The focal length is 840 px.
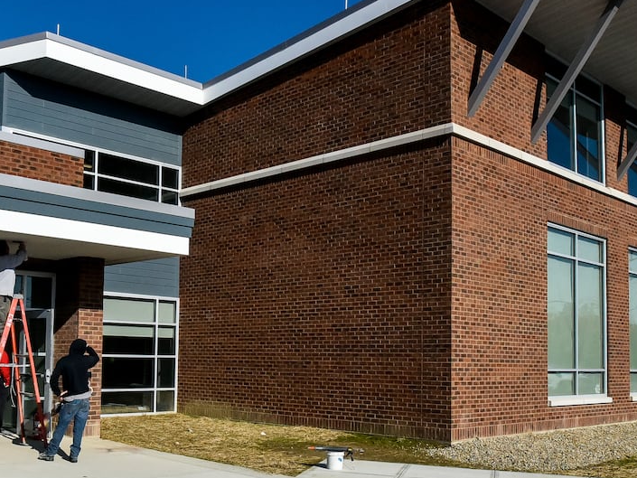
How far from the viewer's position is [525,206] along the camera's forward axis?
53.4 ft

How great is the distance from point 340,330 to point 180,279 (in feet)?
18.0

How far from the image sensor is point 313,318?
16522 millimetres

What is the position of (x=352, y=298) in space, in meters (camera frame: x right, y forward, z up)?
(0.64, 15.83, -1.13)

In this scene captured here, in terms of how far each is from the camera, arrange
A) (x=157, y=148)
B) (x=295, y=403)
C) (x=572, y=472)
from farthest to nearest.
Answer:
(x=157, y=148), (x=295, y=403), (x=572, y=472)

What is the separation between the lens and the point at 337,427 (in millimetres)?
15634

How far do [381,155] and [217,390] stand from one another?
6.61m

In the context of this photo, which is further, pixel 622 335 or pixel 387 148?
pixel 622 335

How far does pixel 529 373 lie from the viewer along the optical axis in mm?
15955

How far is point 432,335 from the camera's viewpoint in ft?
46.8

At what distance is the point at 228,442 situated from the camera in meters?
14.3

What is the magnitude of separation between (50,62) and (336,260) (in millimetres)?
7255

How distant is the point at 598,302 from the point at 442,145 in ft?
21.2

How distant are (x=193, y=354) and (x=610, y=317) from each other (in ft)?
30.8

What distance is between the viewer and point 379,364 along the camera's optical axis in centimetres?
1509

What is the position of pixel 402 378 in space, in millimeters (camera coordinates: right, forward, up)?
(1469, 14656, -2445)

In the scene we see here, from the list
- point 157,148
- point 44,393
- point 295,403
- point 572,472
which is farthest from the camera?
point 157,148

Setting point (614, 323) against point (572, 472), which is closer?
point (572, 472)

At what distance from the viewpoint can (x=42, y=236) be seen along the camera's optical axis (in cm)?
1187

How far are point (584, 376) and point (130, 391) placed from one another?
32.4ft

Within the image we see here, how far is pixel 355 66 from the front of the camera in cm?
1640

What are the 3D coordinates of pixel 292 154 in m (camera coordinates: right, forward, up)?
(-0.55, 17.48, 1.76)
